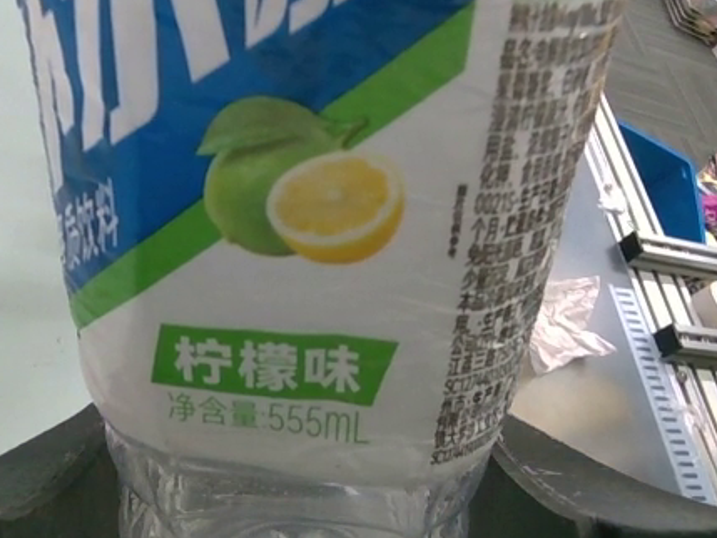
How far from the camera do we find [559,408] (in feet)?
2.025

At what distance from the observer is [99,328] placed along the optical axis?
3.06 inches

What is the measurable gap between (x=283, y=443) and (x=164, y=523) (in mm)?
25

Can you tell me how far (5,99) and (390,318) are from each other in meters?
0.583

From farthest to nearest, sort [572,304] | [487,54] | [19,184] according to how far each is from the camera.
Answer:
[572,304]
[19,184]
[487,54]

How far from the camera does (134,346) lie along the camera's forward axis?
7.6cm

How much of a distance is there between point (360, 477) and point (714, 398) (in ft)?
2.474

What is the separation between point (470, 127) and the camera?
0.214 ft

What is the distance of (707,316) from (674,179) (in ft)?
3.350

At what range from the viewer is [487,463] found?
0.096m

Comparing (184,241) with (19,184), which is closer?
(184,241)

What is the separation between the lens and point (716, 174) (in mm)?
2484

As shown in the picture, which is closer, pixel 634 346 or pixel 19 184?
pixel 19 184

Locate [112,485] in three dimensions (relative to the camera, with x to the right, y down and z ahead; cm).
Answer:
(-3.7, 3.3, 9.5)

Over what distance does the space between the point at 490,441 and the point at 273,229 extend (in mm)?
45

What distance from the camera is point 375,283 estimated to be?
0.072 m

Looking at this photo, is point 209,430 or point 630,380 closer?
point 209,430

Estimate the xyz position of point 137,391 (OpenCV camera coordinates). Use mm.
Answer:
(-28, 15, 80)

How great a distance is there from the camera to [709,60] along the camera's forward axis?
11.420 ft

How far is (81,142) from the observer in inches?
2.67

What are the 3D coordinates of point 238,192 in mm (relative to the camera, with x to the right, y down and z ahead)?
(-12, -8, 66)

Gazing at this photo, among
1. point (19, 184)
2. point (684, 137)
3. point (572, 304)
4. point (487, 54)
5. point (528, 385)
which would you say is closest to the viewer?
point (487, 54)

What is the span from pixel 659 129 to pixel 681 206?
1.354m
